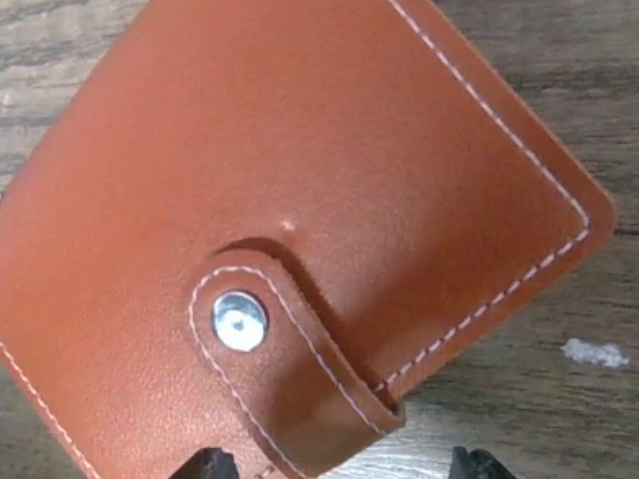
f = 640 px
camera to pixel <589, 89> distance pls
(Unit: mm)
Depth: 96 mm.
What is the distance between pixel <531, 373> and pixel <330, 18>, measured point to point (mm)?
65 mm or so.
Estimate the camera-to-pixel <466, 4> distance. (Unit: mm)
That's 101 mm.
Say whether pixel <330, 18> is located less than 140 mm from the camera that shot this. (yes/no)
yes
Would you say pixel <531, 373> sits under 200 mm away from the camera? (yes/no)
yes
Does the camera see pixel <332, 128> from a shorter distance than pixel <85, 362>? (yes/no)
yes
